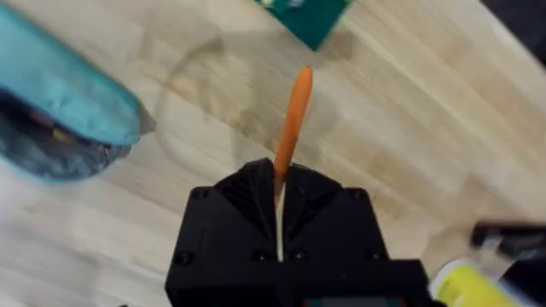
Is the distance from the camera to the spot at (39, 148) smaller than the distance from the camera to the spot at (480, 223)? Yes or no? yes
Quick one: depth of the spot at (2, 145)? No need to be exact. 0.27m
Could you work out the distance between the spot at (458, 204) and the spot at (429, 128)? No need to be exact. 0.15m
what is distance of the spot at (429, 128) to the camera
No need to be exact. 0.45m
The spot at (187, 94) to the spot at (14, 47), how far? No need to be exact. 0.16m
